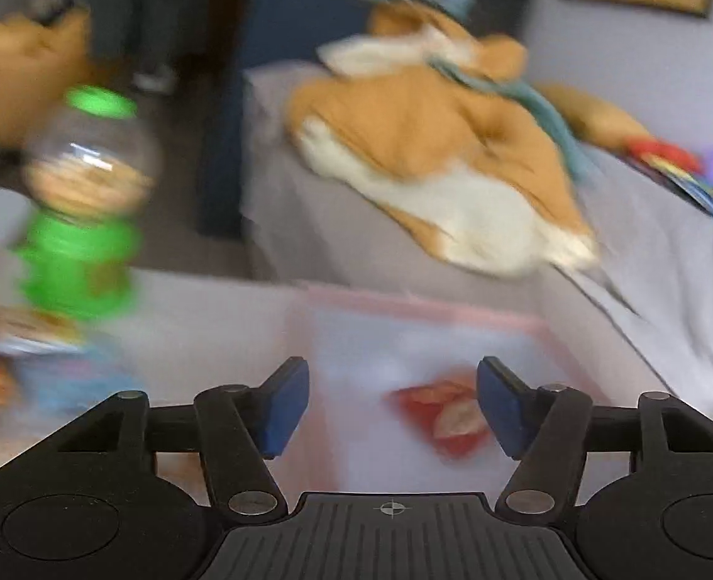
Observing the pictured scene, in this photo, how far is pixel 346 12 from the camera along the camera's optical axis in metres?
1.311

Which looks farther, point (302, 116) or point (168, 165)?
point (168, 165)

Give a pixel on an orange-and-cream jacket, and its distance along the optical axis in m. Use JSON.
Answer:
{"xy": [440, 151], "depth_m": 0.899}

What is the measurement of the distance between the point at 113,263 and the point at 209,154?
4.256 feet

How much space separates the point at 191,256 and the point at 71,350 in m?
1.305

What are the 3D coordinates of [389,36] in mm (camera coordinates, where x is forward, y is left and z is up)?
(1342, -95, 804)

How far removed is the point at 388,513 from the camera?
2.32 inches

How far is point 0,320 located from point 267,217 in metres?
0.983

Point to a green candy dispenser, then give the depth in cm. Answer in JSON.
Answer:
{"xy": [80, 195], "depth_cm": 25.0}

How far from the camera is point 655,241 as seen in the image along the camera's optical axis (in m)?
0.842

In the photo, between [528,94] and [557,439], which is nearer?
[557,439]

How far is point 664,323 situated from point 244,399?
0.947 metres

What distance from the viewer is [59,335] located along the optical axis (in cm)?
22.7

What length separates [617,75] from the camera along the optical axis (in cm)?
116.6

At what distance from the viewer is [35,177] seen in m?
0.241

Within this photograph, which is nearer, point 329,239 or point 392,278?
point 392,278

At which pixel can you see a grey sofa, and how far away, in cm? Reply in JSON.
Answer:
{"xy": [703, 290], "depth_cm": 73.0}

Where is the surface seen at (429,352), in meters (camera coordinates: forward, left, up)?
(0.353, -0.055, -0.048)

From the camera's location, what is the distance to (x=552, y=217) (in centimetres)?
88.7

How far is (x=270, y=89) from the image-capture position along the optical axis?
127.5 centimetres

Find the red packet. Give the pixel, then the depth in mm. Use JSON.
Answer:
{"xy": [445, 413], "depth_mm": 308}
